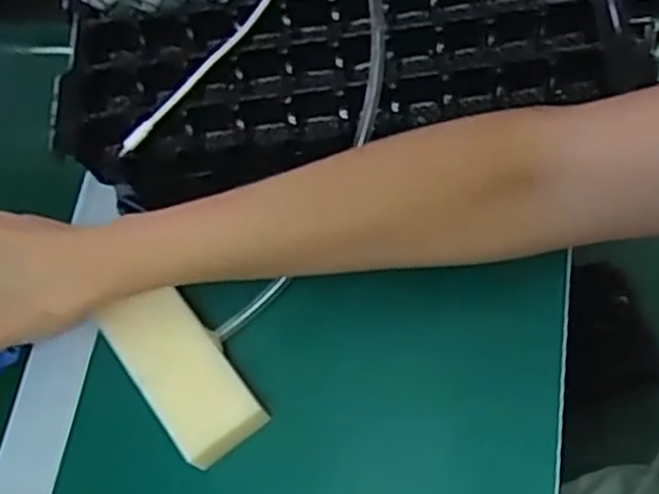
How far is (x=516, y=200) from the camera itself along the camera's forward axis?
14.87 inches

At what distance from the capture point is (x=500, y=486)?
0.406 m

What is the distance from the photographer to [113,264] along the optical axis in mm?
410

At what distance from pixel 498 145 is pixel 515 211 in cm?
3.5

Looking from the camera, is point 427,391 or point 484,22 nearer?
point 427,391

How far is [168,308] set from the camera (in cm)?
46.7

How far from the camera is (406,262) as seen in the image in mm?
417

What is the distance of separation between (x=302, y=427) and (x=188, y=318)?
0.317 ft

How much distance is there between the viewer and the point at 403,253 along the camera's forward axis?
16.17 inches

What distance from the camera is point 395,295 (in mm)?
453

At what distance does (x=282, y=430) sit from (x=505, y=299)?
0.501 feet

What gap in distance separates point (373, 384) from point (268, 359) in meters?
0.067

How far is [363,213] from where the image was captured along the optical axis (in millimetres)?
395

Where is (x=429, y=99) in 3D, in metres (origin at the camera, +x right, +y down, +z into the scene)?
(0.066, -0.092, 0.493)

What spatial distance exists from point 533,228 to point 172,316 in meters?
0.221

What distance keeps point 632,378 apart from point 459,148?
2.706ft

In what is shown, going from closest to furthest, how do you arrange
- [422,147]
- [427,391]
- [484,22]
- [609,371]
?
[422,147] → [427,391] → [484,22] → [609,371]

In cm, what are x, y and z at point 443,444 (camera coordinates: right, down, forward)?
(6.7, 11.5, 42.2)

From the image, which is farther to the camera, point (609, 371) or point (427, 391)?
point (609, 371)

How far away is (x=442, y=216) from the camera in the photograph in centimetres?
39.0

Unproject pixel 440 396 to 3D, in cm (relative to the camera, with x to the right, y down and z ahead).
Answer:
(6.6, 8.8, 43.3)

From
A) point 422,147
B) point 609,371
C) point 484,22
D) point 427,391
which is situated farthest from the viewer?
point 609,371

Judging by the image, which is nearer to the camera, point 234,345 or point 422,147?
point 422,147
